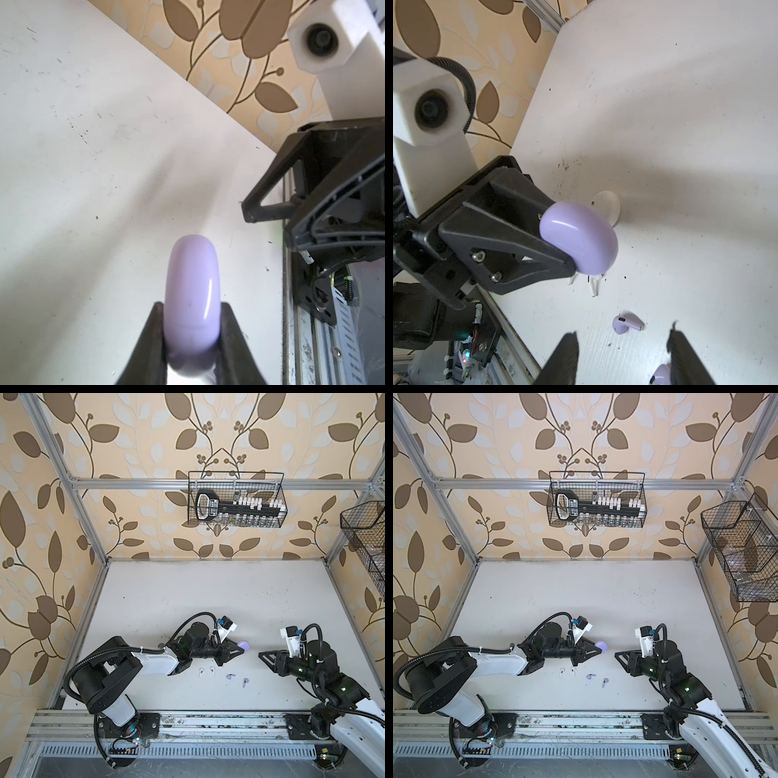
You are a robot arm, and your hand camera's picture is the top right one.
Question: open gripper how much for the held case at (582, 237) in inches? Leave out the unit.
Answer: 1.1

Question: From the image, estimate how long the held case at (582, 237) really is. I need it in inches. Leave out the unit.
Answer: 1.8

Question: Compute the norm of the vector from the white round case at (608, 207) to the held case at (582, 237). I need it in inches. Leave out the unit.
Answer: 6.7

